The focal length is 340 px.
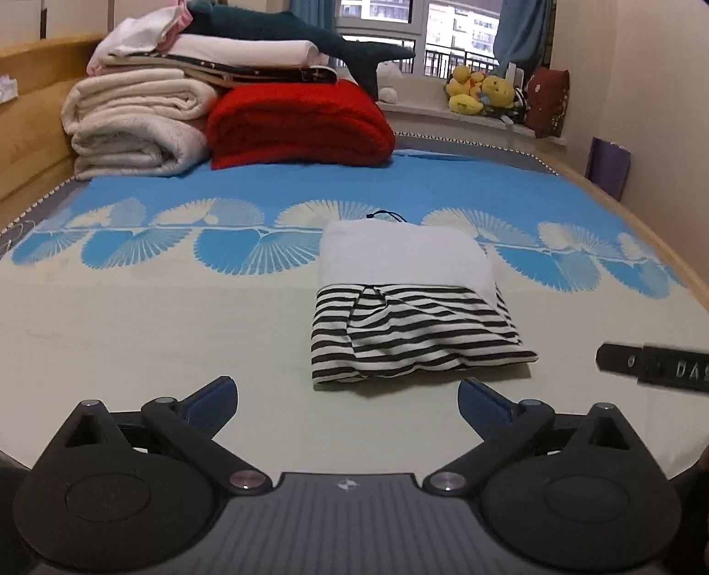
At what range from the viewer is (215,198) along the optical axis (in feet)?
2.545

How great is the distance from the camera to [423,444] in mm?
310

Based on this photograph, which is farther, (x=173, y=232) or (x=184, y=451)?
(x=173, y=232)

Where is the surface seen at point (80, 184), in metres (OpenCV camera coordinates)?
(-0.970, -0.378, 0.878)

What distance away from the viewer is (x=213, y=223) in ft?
2.201

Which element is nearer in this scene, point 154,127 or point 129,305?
point 129,305

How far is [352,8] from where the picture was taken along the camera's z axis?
1.703m

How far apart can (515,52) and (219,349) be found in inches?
86.11

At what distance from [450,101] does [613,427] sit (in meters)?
1.631

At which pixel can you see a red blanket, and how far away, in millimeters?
[299, 126], 904 millimeters

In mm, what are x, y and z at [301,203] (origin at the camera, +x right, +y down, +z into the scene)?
(-121, -193, 764)

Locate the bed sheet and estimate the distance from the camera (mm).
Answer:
(153, 340), 401 mm

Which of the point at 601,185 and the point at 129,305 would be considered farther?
the point at 601,185

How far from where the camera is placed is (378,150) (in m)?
0.983

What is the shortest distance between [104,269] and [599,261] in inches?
41.99

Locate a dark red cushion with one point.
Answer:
(547, 102)

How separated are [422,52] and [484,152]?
1.179m

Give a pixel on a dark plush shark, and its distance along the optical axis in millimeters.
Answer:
[286,31], 899 millimeters

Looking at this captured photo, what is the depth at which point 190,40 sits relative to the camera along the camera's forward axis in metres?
0.830

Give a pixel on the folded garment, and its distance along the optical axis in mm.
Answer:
(418, 304), 391 mm

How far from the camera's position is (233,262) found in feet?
1.835

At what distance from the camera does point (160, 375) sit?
0.356 metres
